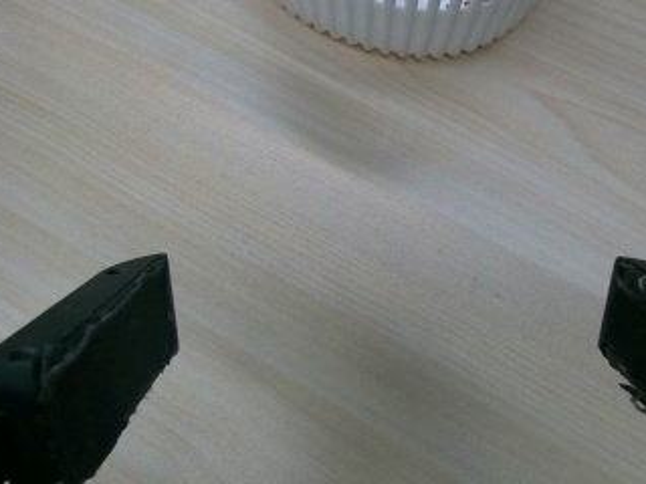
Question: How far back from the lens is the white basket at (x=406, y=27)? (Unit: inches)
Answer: Around 6.7 inches.

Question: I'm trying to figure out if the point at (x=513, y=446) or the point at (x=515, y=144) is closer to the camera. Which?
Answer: The point at (x=513, y=446).

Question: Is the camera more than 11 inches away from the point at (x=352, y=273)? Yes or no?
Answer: No

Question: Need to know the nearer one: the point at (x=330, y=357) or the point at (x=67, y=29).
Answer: The point at (x=330, y=357), by the look of it.

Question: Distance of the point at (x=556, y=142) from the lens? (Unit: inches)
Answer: It's about 6.9 inches away.

